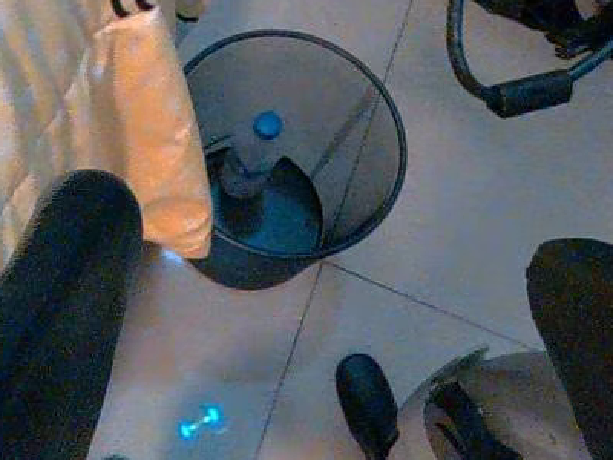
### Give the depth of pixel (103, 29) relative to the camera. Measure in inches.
12 in.

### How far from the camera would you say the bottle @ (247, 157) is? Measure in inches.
27 in.

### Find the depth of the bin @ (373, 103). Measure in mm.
662 mm.

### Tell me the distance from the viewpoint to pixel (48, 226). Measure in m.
0.08 m.

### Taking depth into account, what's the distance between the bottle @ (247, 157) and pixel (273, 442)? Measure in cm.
33 cm.

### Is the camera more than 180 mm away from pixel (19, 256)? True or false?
False.

